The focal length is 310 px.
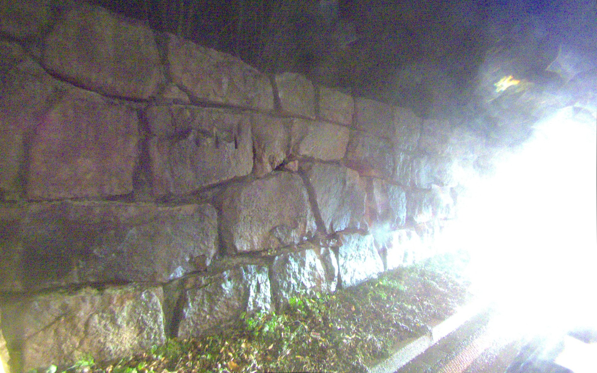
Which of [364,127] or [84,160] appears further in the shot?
[364,127]

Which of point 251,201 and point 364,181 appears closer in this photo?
point 251,201

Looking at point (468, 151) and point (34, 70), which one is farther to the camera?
point (468, 151)

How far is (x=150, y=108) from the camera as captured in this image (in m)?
2.36

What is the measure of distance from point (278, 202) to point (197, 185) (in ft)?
2.74

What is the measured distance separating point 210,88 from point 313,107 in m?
1.26

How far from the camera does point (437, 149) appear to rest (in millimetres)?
5596

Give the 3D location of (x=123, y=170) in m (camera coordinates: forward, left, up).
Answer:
(2.20, 1.22, 0.08)

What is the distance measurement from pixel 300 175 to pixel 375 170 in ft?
4.75

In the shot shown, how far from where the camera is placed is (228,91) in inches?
109

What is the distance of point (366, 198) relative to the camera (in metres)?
4.04

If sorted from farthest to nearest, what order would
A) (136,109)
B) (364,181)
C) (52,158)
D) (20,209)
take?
(364,181)
(136,109)
(52,158)
(20,209)

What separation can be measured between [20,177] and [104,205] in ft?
1.55

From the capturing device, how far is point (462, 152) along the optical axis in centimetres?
635

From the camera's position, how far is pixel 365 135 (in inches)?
162

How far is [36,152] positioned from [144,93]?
798 mm

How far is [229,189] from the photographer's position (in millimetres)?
2780

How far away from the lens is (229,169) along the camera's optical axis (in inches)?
108

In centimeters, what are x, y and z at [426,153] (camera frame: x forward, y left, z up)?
(583, -249, 54)

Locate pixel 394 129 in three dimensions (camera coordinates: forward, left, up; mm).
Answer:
(4750, -1531, 792)

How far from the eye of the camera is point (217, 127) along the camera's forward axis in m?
2.67

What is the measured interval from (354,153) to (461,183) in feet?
12.1

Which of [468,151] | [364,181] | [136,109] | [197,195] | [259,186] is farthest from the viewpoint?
[468,151]
